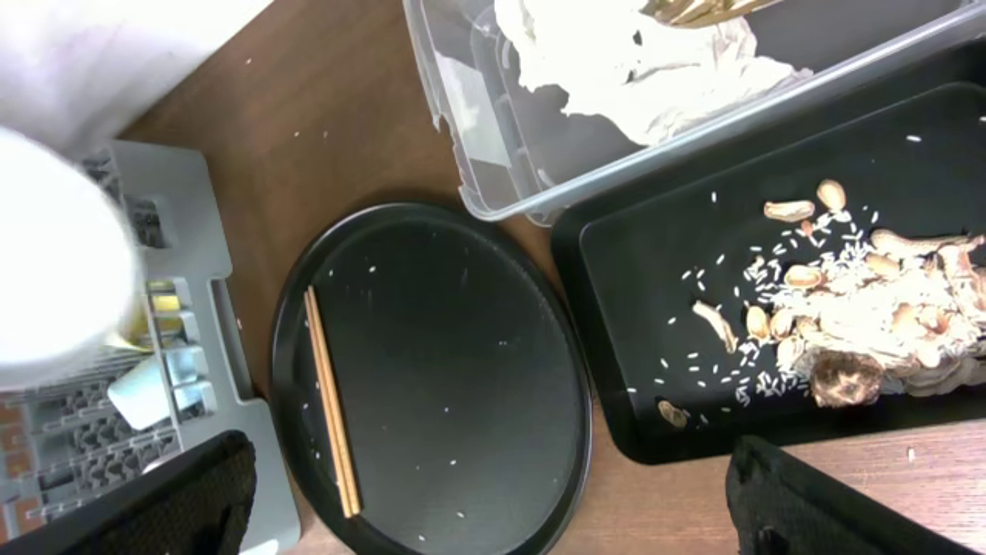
left or right of the jaws: the round tray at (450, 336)
Answer: left
how far till the fingertips are even with the round tray
Roughly is fine.
Answer: around 318 millimeters
